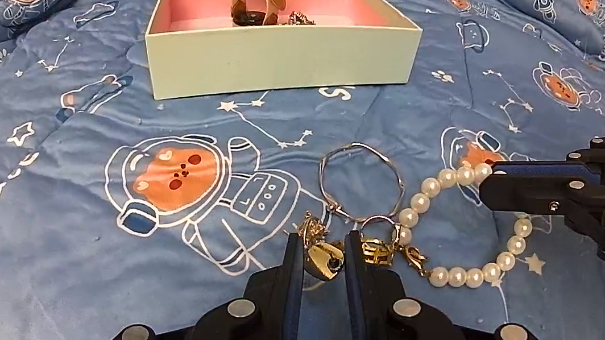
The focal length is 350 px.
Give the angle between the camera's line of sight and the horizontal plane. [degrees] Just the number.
45
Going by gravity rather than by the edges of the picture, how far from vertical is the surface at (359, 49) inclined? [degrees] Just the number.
0
